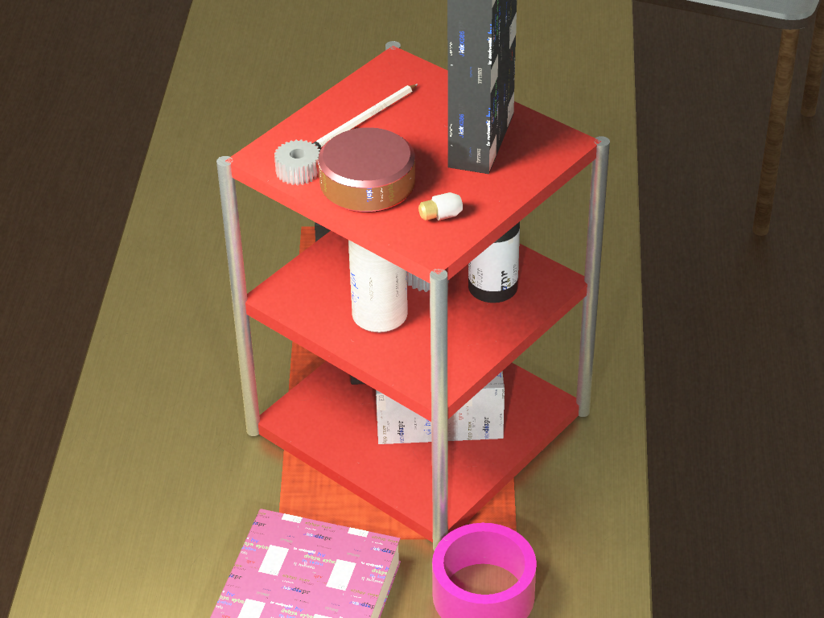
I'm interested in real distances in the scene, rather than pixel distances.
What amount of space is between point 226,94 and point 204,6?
21.2 cm

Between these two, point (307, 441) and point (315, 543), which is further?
point (307, 441)

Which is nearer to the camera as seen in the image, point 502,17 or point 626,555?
point 502,17

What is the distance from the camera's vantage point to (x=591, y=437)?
184.5 centimetres

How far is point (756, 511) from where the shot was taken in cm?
269.7

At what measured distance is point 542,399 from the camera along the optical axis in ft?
6.11

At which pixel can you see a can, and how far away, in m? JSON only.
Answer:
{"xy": [367, 170], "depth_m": 1.548}

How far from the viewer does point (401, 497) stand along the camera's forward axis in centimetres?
176.4

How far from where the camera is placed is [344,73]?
2.33m

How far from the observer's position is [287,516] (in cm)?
172.6

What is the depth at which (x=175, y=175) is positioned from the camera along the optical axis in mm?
2180

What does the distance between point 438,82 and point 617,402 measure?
0.41 m

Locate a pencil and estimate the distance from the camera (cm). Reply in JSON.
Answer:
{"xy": [367, 114], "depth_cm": 165.4}

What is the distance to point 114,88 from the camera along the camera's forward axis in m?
3.54

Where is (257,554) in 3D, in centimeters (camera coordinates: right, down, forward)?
(-14.7, 23.3, 169.1)

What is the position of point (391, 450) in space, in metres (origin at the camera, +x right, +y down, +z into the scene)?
(-0.021, 0.143, 1.812)

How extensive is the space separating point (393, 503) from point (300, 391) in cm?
18.5

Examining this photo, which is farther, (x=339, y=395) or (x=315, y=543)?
(x=339, y=395)

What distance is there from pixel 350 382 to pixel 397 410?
0.11 m
